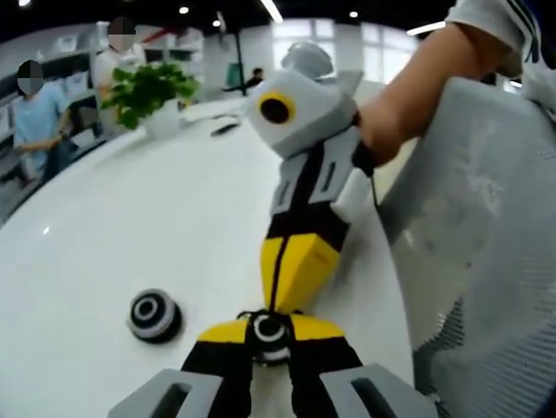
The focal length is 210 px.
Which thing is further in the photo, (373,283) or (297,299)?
(373,283)

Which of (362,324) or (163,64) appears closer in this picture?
(362,324)

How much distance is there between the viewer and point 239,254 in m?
0.194

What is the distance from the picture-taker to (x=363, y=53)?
11.321 feet

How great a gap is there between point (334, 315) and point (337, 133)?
13.5 centimetres

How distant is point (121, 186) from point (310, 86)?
41.0 centimetres

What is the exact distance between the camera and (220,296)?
0.510 feet

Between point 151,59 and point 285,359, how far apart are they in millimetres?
3771

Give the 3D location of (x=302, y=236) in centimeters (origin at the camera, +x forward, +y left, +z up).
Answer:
(12.2, -1.4, -1.6)

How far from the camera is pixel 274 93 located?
0.462ft

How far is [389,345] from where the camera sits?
0.112 metres

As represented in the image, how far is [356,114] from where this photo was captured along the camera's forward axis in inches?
6.65

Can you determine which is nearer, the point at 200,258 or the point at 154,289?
the point at 154,289

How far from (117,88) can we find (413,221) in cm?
86.0

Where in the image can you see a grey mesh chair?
(502, 274)

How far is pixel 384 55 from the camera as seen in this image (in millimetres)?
3336

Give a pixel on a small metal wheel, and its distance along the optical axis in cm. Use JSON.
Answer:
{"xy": [270, 330], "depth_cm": 11.7}

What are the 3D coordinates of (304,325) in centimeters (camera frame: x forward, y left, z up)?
(9.6, -1.4, -5.7)

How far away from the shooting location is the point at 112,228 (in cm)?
23.5
